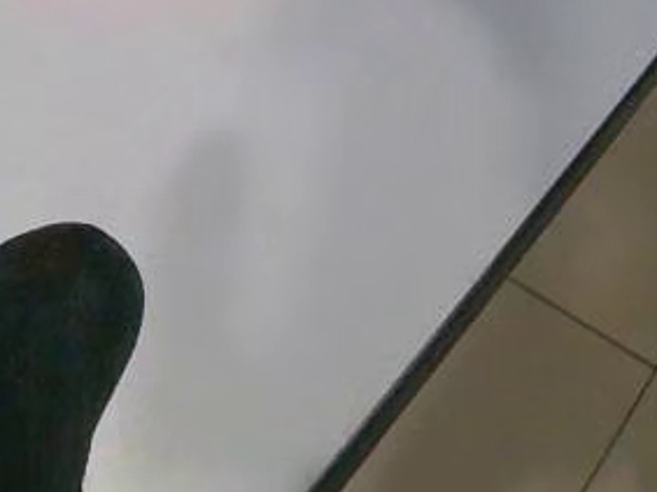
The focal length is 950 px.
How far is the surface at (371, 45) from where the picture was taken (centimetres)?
about 19.4 centimetres
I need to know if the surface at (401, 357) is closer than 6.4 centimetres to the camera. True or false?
false
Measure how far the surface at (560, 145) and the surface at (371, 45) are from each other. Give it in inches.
about 1.7 inches
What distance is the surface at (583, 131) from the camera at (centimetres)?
about 18.2 centimetres
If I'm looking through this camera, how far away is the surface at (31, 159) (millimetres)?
about 181 millimetres
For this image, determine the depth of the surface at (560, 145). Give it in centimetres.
about 18.0 centimetres
